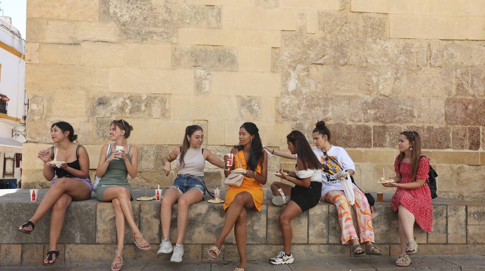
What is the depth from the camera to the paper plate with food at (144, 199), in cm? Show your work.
Edge pixels: (136, 198), (153, 198)
Real span across the view ≈ 19.5 cm
Span in the image = 153 − 136 = 17 px
Focal length ≈ 370 px
Depth = focal length × real span ÷ span in the image = 370 × 19.5 ÷ 17 = 424.4 cm
